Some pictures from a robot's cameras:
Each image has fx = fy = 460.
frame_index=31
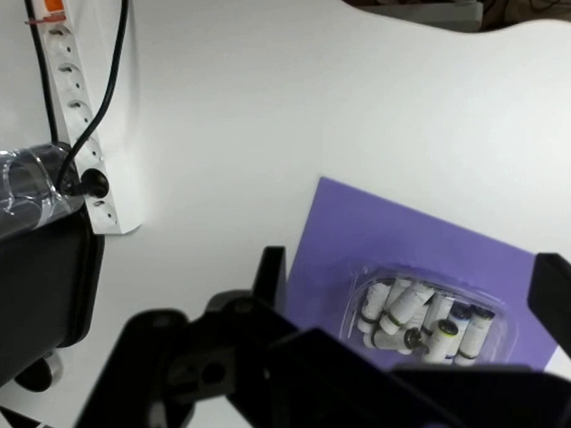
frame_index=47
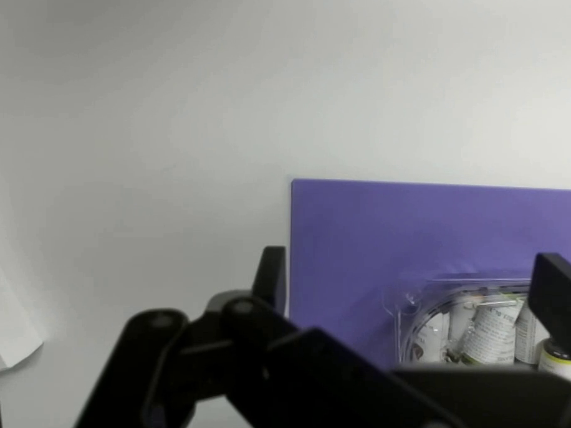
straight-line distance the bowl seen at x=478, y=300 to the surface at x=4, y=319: 14 in
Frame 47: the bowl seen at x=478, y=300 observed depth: 13 in
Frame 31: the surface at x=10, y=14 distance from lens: 24 in
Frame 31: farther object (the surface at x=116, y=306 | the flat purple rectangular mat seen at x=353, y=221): The surface at x=116, y=306
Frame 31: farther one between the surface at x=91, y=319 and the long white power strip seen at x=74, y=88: The surface at x=91, y=319
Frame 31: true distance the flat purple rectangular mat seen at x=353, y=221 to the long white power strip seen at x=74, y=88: 15 in
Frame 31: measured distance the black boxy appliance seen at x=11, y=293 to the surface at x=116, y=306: 6 in
